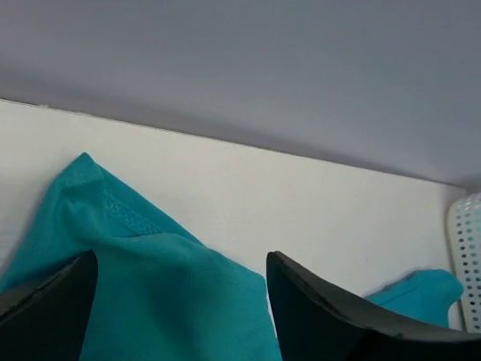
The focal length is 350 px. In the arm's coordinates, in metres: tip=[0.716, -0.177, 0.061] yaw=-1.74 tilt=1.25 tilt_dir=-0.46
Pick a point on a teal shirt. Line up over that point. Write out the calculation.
Teal shirt: pixel (169, 329)
Spot straight below the gripper: (168, 260)
Error right in the picture ≈ 0.007 m
Error up in the picture ≈ -0.030 m
Picture right, in the arm's axes = (cos(yaw), sin(yaw)) = (cos(-1.74), sin(-1.74)) = (-0.168, -0.986)
Picture up, in the arm's axes = (-sin(yaw), cos(yaw)) = (0.986, -0.168)
Move = error right × picture right + error up × picture up = 0.007 × (-0.168, -0.986) + (-0.030) × (0.986, -0.168) = (-0.031, -0.002) m
New position = tip + move = (0.716, -0.177) + (-0.031, -0.002) = (0.685, -0.179) m
Length of the move = √((-0.031)² + (-0.002)²) = 0.031 m
Lined up before moving (within 0.02 m)? 0.031 ≥ 0.02, so no
